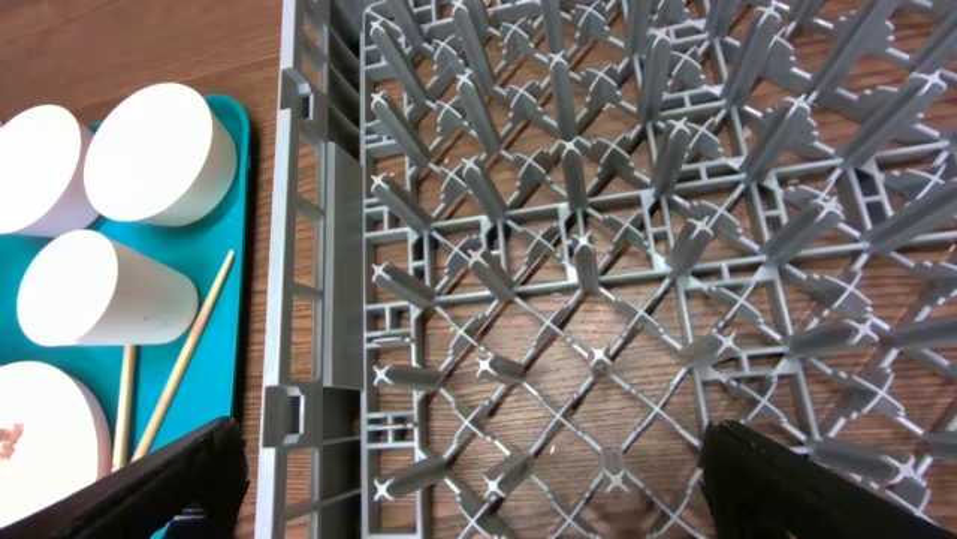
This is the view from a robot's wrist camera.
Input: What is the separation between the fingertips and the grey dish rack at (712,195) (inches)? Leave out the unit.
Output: 10.6
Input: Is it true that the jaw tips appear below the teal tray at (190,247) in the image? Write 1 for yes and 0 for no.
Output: 1
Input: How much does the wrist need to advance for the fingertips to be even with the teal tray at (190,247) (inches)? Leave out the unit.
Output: 11.8
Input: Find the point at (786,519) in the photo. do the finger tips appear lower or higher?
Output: higher
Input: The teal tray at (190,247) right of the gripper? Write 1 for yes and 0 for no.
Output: 0
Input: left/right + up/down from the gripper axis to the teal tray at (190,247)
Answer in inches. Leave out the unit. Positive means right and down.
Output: [-9.4, 3.2]
